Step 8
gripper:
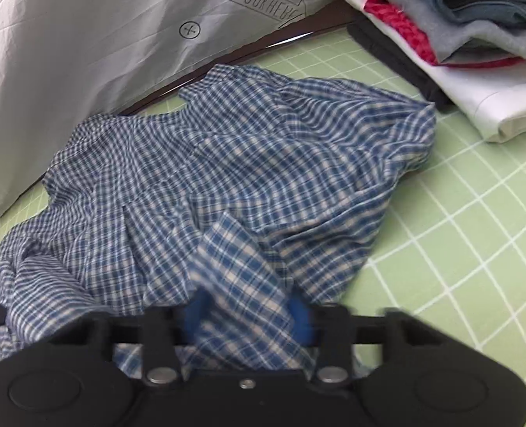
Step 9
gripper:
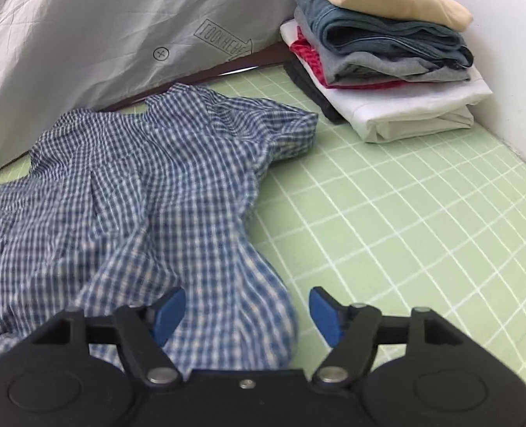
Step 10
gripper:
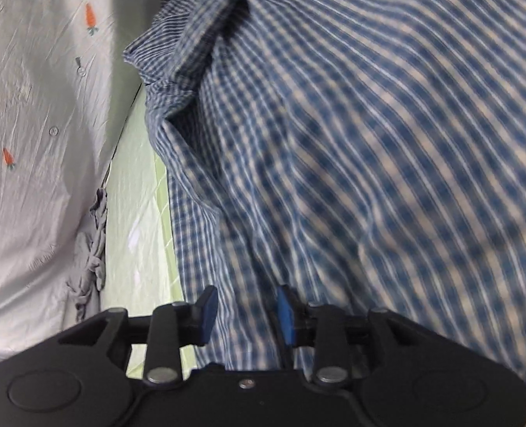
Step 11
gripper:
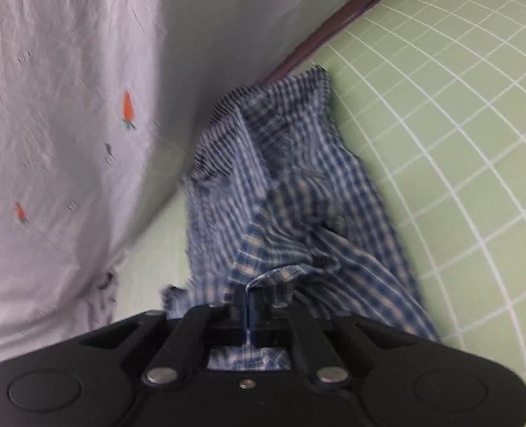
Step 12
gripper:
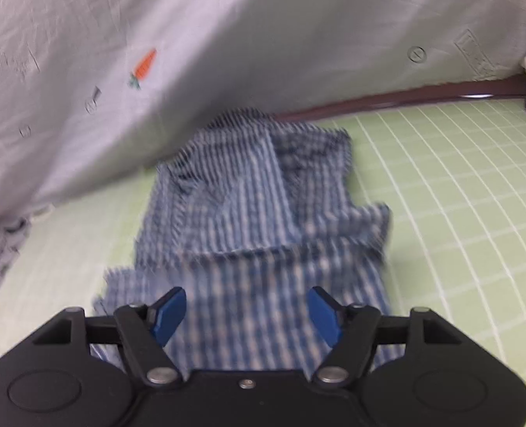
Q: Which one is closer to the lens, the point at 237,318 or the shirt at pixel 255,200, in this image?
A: point at 237,318
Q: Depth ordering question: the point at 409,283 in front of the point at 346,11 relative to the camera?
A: yep
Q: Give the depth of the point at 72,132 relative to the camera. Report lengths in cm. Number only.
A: 45.6
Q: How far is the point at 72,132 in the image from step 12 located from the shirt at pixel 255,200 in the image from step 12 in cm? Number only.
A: 43.2
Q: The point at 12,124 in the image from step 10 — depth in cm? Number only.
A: 50.3
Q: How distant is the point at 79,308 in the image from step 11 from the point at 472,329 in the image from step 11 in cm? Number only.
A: 93.6
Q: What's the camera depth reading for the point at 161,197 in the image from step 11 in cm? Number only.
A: 58.8
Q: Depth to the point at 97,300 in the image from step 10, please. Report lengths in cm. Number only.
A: 63.4
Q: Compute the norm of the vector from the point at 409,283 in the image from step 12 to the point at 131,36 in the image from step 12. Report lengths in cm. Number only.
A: 48.6
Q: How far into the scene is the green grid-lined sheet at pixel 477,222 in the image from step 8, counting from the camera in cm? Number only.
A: 18.7
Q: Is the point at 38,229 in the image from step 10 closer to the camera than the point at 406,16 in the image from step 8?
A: nope
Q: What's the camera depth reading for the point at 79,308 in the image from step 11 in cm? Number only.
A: 72.3
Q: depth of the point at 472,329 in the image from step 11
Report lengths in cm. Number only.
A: 13.1
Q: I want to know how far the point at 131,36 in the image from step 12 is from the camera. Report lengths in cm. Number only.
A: 35.0
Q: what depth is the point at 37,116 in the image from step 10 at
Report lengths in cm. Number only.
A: 53.1
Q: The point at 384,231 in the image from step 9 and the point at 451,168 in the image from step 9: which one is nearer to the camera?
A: point at 384,231 in the image from step 9
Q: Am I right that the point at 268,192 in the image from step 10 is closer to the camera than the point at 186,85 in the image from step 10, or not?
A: yep
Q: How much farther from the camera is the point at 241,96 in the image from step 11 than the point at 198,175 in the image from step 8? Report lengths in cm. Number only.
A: 17.7
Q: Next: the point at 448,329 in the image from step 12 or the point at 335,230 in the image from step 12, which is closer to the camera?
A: point at 448,329 in the image from step 12
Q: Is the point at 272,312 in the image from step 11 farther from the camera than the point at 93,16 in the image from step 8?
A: nope
